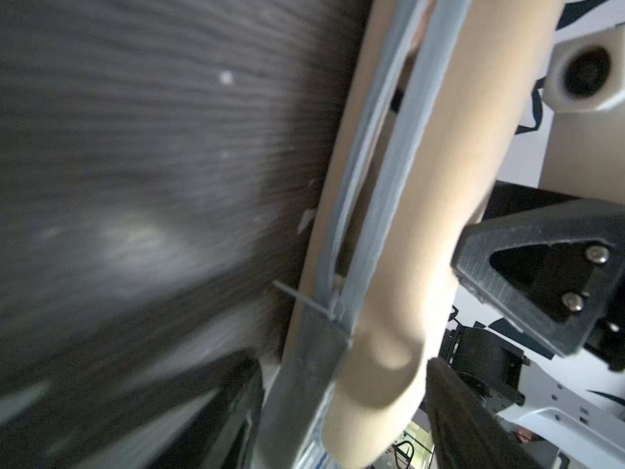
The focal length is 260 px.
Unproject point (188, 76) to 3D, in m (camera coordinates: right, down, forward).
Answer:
(-0.020, -0.024, 0.044)

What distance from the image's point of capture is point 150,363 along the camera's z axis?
0.066 metres

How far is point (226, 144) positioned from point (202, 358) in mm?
57

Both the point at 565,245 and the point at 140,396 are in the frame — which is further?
the point at 565,245

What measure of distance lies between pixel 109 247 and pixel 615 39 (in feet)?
0.628

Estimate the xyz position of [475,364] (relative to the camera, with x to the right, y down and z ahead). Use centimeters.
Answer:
(19.6, 14.6, 30.0)

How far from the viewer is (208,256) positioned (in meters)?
0.064

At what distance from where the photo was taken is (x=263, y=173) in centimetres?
6.3

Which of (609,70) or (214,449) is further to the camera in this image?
(609,70)

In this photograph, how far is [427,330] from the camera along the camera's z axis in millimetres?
91

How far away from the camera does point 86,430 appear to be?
0.060 metres

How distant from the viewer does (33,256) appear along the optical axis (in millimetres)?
41

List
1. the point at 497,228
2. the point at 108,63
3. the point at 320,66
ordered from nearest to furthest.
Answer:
the point at 108,63
the point at 320,66
the point at 497,228

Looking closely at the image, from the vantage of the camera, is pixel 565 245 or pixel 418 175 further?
pixel 565 245

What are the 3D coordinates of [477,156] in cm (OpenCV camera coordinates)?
(4.4, -2.0, 6.5)

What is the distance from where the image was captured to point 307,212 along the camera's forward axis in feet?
0.283

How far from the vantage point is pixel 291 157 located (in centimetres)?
6.7

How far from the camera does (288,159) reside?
0.218 ft

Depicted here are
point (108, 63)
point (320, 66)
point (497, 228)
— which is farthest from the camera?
point (497, 228)

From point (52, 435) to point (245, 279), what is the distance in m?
0.044

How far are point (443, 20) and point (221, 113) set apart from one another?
4.9cm

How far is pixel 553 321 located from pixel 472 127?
3.50 inches

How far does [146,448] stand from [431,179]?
101 mm
